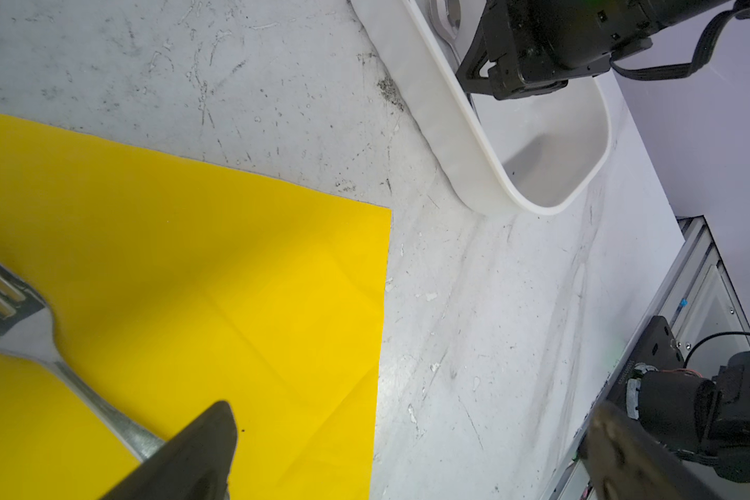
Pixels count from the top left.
If the silver fork at pixel <26, 332> were pushed directly away from the centre of the photo, which way would it move in the image, right or left?
A) left
B) right
A) left

Which side, right or left, should the arm veer to deliberately nudge the yellow paper napkin at pixel <183, 282>?
A) right
B) left
B) left

